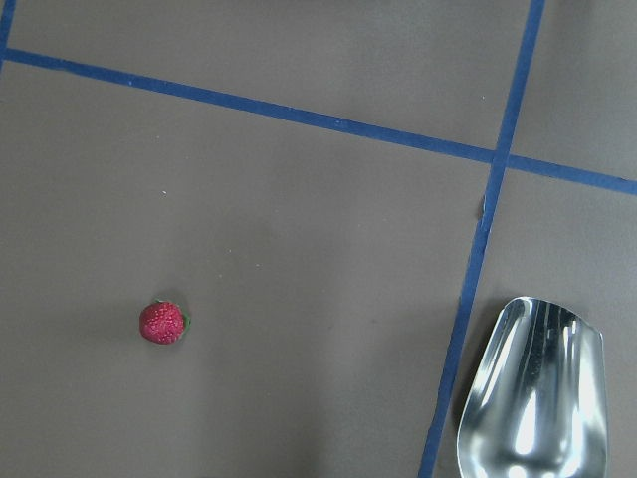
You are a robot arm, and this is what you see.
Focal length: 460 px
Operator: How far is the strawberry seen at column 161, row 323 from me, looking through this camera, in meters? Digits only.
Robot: 0.33
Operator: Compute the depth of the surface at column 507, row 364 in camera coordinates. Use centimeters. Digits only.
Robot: 32
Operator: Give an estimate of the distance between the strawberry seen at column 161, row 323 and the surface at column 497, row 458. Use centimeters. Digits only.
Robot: 25
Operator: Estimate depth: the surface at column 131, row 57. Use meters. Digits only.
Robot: 0.36
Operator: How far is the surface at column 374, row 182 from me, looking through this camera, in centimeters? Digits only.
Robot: 34
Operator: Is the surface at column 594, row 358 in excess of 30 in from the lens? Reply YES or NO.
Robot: NO
